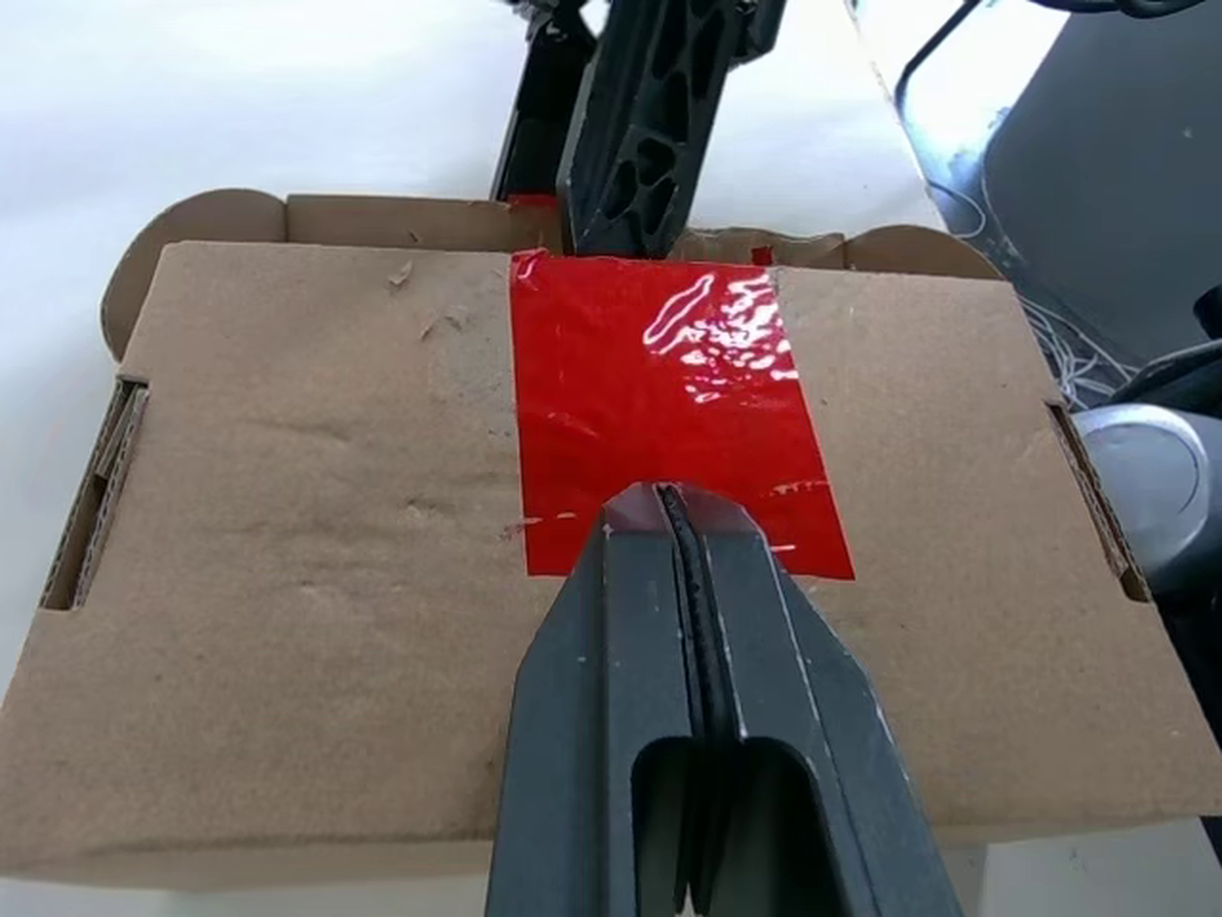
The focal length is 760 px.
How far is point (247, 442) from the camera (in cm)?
10.8
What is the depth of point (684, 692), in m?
0.061
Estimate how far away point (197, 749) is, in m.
0.085
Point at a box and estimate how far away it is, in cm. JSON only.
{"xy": [291, 612], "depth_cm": 9.6}
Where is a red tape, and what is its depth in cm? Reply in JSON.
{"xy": [655, 373], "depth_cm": 12.1}
